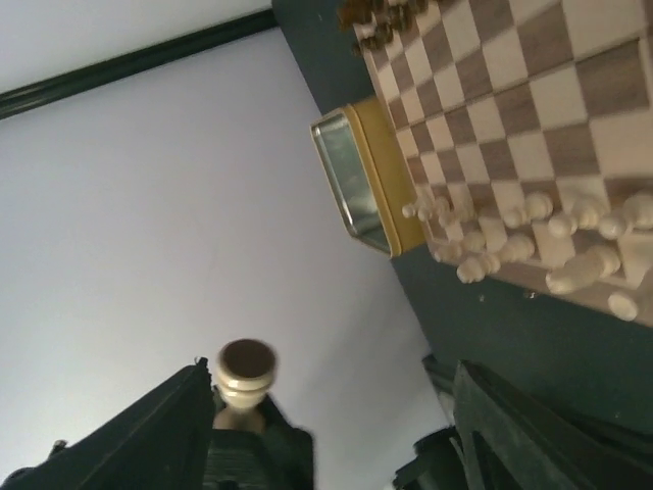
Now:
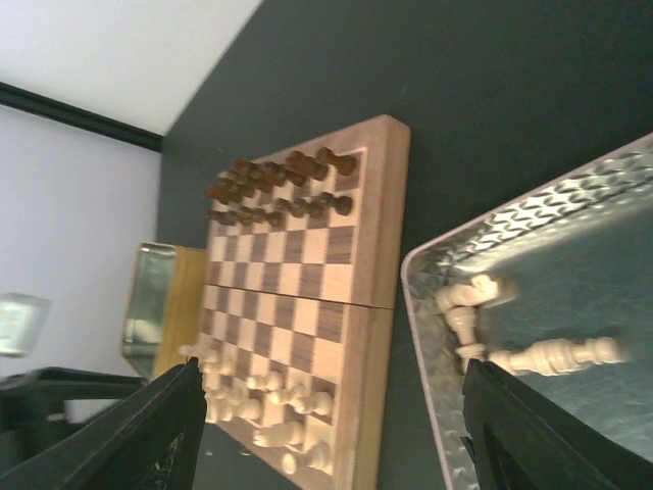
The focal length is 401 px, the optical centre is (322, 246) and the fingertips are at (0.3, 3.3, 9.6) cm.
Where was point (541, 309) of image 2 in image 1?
out of view
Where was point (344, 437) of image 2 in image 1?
out of view
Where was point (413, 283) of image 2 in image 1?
out of view
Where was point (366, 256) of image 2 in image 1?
out of view
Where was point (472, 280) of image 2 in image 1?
out of view
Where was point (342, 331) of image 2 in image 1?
[647, 85]
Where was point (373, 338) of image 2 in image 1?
out of view
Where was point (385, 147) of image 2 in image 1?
out of view
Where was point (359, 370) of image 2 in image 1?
out of view
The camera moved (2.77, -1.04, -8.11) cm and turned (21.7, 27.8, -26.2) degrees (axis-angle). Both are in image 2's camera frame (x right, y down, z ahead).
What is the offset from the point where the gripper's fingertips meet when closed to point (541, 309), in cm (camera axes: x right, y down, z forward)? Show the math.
Same point in image 1: out of view, so can't triangulate
Estimated depth ≈ 21.2 cm
Right of the camera = (x - centre x) · depth / focal length = (541 - 322) · 21.2 / 401 = 11.6 cm
Down from the camera = (y - centre y) · depth / focal length = (309 - 246) · 21.2 / 401 = 3.3 cm
Offset = (right, down, depth) - fingertips = (11.6, 3.3, 21.2) - (0.3, 3.3, 9.6) = (11.3, 0.0, 11.6) cm
Between the fingers? no
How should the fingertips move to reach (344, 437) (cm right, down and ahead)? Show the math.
Same point in image 1: out of view, so can't triangulate
Estimated depth ≈ 27.4 cm
Right of the camera = (x - centre x) · depth / focal length = (344 - 322) · 27.4 / 401 = 1.5 cm
Down from the camera = (y - centre y) · depth / focal length = (437 - 246) · 27.4 / 401 = 13.1 cm
Offset = (right, down, depth) - fingertips = (1.5, 13.1, 27.4) - (0.3, 3.3, 9.6) = (1.2, 9.8, 17.8) cm
Between the fingers? no
